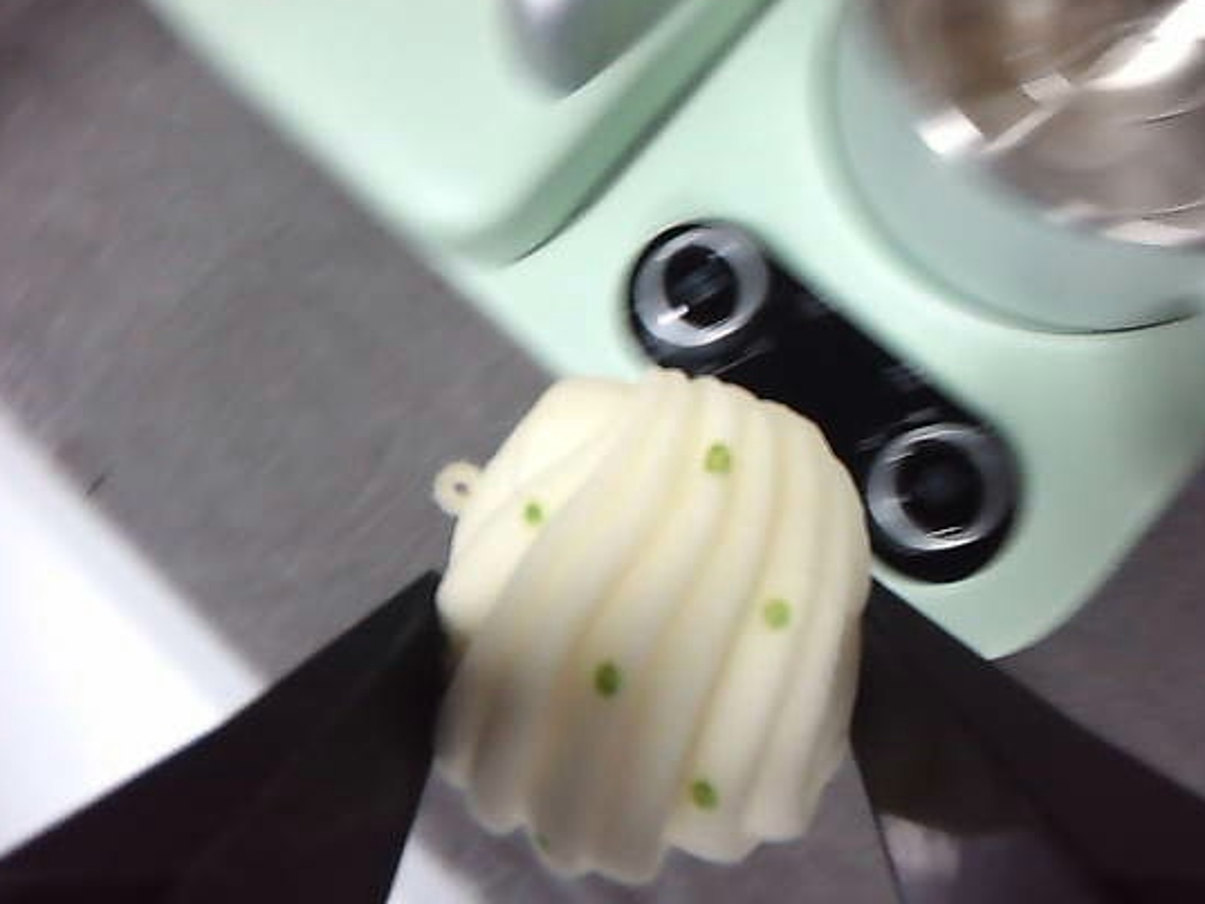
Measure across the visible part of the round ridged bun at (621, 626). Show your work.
Physical size ~ 4.4 cm
Edges: (447, 626), (858, 626)
Size in the image = 858 - 447 = 411 px
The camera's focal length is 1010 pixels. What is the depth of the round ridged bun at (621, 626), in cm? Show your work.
Depth = focal length * physical size / size in the image = 1010 * 4.4 / 411 = 10.8 cm
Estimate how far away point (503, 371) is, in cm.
36.3
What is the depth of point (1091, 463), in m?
0.284
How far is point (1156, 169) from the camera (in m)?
0.244
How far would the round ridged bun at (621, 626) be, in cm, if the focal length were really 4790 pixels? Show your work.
Depth = focal length * physical size / size in the image = 4790 * 4.4 / 411 = 51.3 cm
